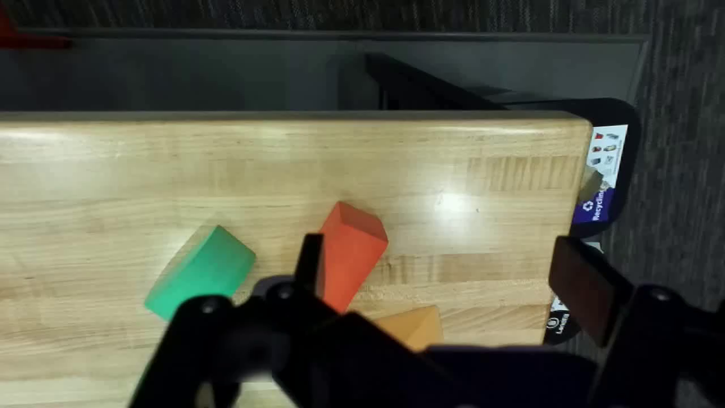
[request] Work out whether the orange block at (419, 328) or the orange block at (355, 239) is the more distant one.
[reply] The orange block at (419, 328).
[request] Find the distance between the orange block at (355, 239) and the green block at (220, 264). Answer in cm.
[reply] 9.4 cm.
